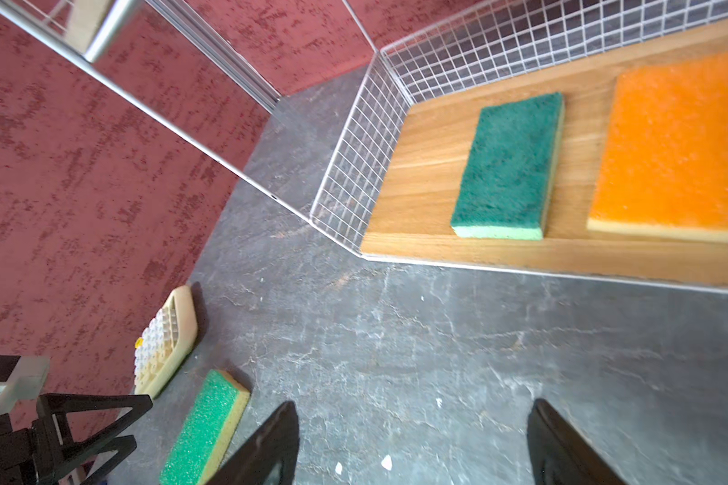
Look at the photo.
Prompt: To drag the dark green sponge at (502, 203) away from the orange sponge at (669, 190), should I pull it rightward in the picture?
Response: no

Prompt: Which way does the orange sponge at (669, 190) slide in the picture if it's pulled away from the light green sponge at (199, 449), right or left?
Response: right

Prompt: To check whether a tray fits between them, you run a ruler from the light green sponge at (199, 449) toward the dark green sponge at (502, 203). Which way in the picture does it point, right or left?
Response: right

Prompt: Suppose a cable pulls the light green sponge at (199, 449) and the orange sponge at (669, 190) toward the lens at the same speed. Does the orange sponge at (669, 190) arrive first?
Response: yes

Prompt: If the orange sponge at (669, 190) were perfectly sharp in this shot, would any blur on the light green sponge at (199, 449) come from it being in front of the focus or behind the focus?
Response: behind the focus

